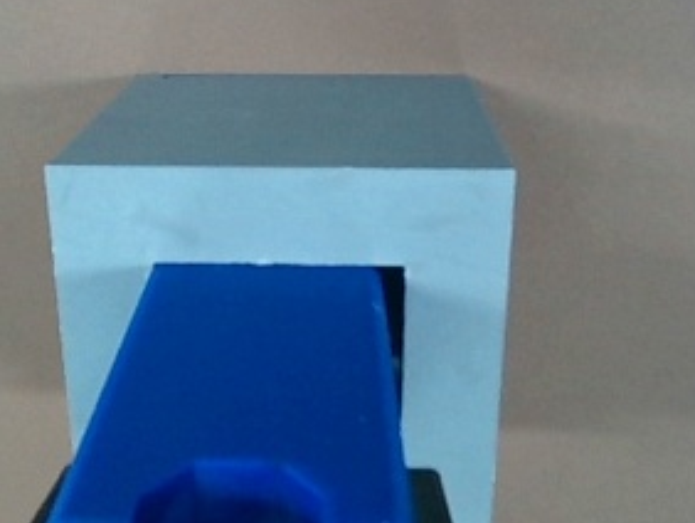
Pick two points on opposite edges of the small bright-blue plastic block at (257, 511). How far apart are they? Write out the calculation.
Actual size ≈ 4.6 cm
Opposite edges: (52, 511), (410, 511)
Apparent size = 410 − 52 = 358 px
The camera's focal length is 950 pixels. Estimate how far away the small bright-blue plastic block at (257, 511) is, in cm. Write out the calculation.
Depth = focal length × actual size ÷ apparent size = 950 × 4.6 ÷ 358 = 12.2 cm
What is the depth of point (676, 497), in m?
0.295
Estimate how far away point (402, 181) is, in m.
0.181
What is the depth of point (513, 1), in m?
0.248
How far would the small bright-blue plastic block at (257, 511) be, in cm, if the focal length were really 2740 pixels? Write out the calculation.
Depth = focal length × actual size ÷ apparent size = 2740 × 4.6 ÷ 358 = 35.2 cm
